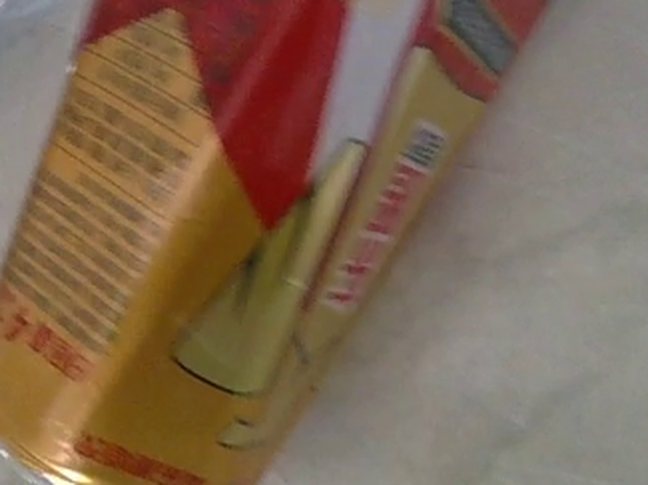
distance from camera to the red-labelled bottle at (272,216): 11.8 cm
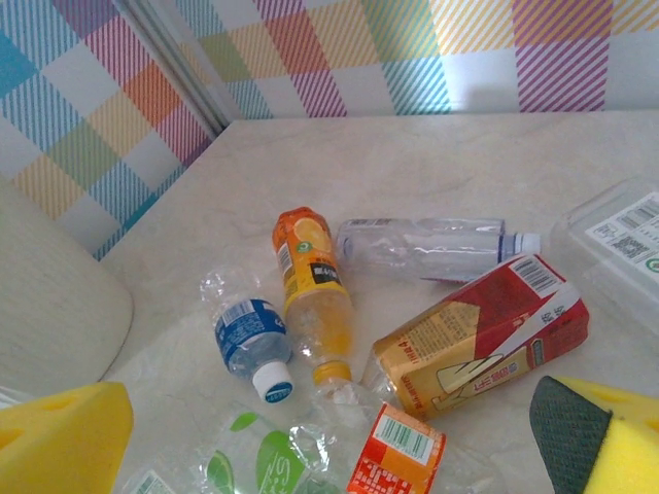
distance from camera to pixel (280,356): 36.5 cm
